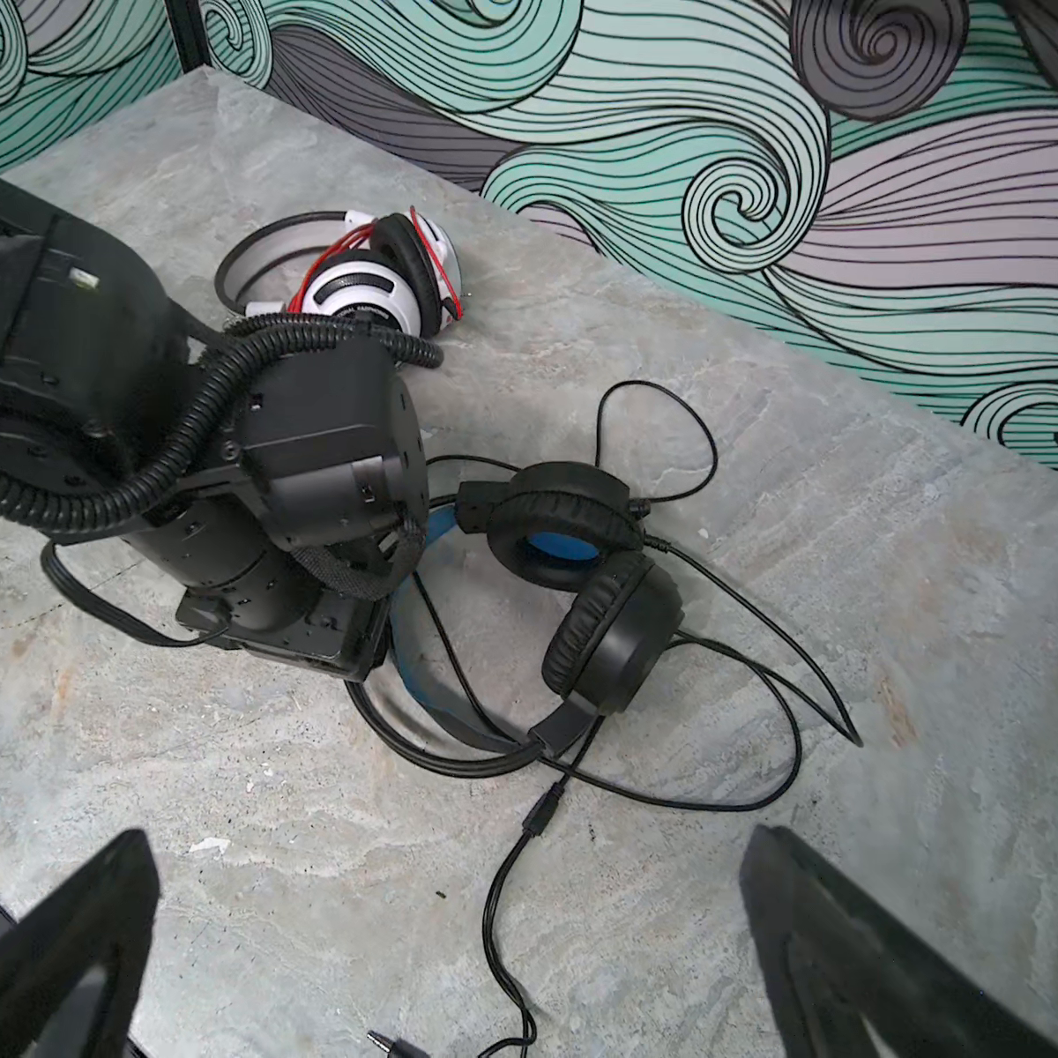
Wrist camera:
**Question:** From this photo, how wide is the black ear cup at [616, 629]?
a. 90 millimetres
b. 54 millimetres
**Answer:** b. 54 millimetres

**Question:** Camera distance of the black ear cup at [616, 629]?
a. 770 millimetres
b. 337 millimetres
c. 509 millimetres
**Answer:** b. 337 millimetres

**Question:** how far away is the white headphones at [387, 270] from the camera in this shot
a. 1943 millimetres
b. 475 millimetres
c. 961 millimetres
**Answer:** b. 475 millimetres

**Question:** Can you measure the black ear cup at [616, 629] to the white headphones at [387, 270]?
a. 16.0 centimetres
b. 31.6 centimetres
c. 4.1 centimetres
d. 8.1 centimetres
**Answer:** b. 31.6 centimetres

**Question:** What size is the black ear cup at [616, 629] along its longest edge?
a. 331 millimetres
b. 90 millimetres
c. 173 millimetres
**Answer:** b. 90 millimetres

